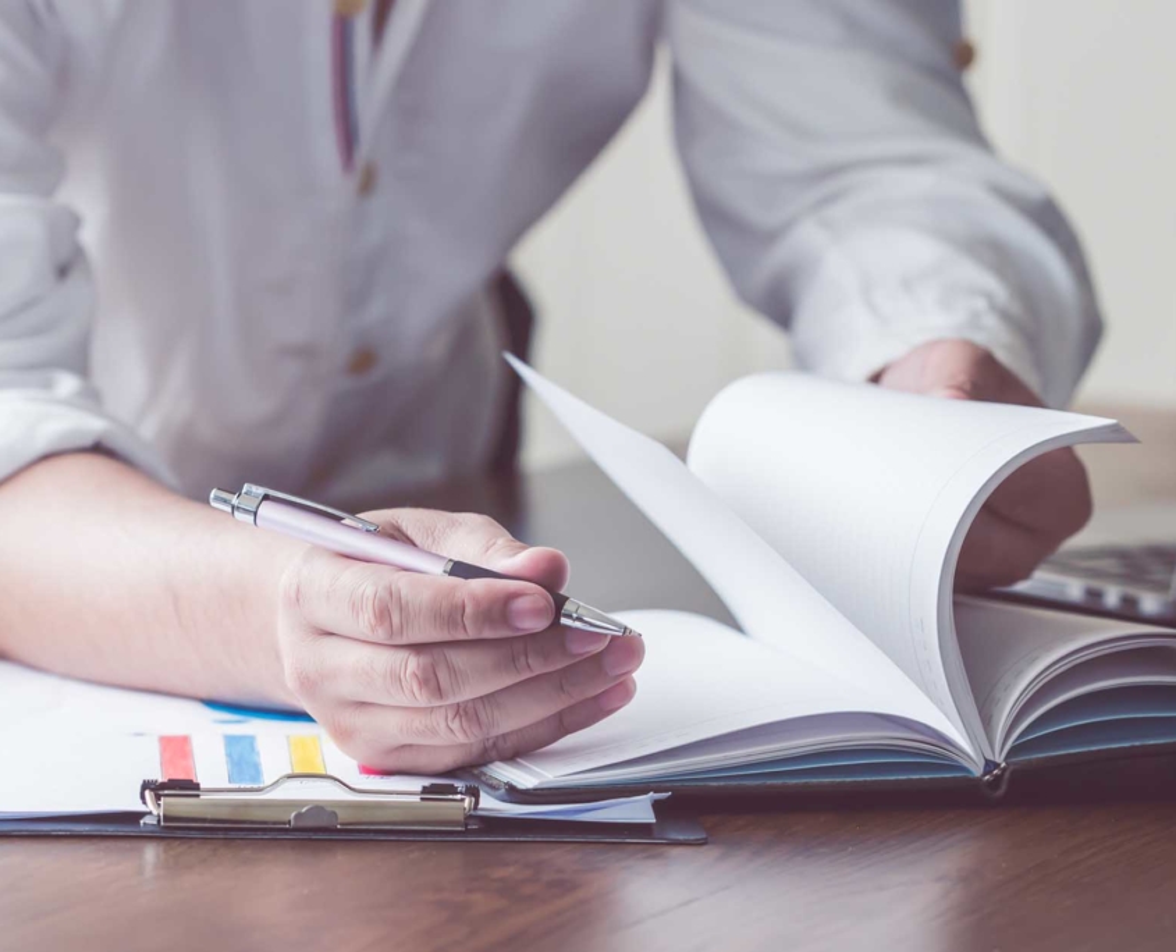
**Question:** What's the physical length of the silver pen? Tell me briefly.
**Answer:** Best guess, 13.3 centimetres.

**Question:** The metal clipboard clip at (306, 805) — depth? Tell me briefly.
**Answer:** 61.5 centimetres from the camera.

